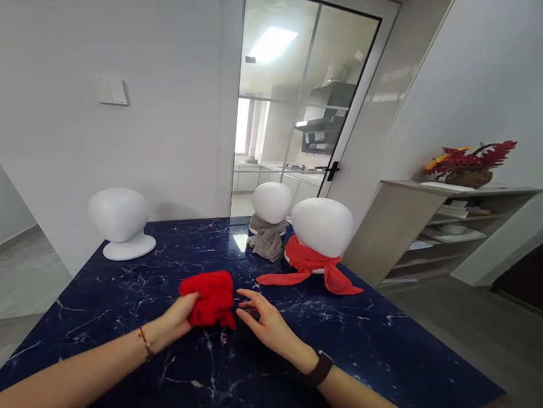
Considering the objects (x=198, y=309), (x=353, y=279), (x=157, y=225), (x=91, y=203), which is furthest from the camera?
(x=157, y=225)

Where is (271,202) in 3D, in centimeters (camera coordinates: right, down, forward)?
(-0.5, -1.0, 68.6)

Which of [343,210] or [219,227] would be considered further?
[219,227]

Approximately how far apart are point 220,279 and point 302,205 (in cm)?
34.9

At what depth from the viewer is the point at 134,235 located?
0.464m

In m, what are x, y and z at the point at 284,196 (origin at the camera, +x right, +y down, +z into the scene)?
(0.044, -0.041, 0.706)

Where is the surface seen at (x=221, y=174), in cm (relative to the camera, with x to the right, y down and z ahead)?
(-22.8, -17.9, 77.2)

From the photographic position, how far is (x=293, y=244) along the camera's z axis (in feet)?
1.985

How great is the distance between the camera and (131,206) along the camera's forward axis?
0.453 meters

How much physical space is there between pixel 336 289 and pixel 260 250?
0.252 m

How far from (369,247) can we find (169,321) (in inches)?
56.02

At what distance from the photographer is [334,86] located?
204.1 centimetres

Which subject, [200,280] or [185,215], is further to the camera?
[185,215]

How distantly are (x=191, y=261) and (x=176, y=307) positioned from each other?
0.818ft

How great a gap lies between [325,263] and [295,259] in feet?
0.277

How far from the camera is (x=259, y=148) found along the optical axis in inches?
125.51

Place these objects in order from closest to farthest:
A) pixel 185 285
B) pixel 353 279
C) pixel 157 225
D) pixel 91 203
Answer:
pixel 185 285 → pixel 91 203 → pixel 353 279 → pixel 157 225

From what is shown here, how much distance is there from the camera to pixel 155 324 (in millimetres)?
255

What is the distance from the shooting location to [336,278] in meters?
0.514

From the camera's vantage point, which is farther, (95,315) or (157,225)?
(157,225)

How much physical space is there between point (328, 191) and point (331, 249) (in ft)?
3.247

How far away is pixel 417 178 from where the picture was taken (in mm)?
1403

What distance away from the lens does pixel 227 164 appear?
0.756 metres
